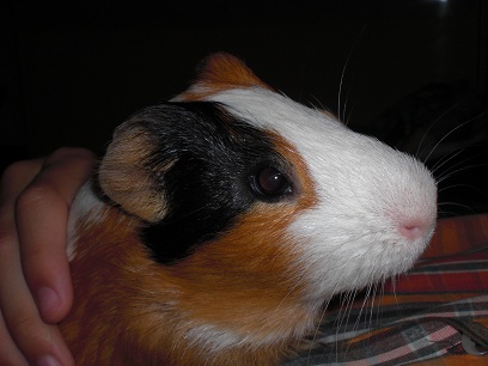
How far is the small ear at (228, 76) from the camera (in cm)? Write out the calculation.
Edge pixels: (172, 99), (268, 86)
Actual size ≈ 3.3 cm
Size in pixels = sqrt((268 - 172)^2 + (99 - 86)^2) = 97 px
Focal length ≈ 720 px
Depth = focal length * actual size / size in pixels = 720 * 3.3 / 97 = 24.5 cm
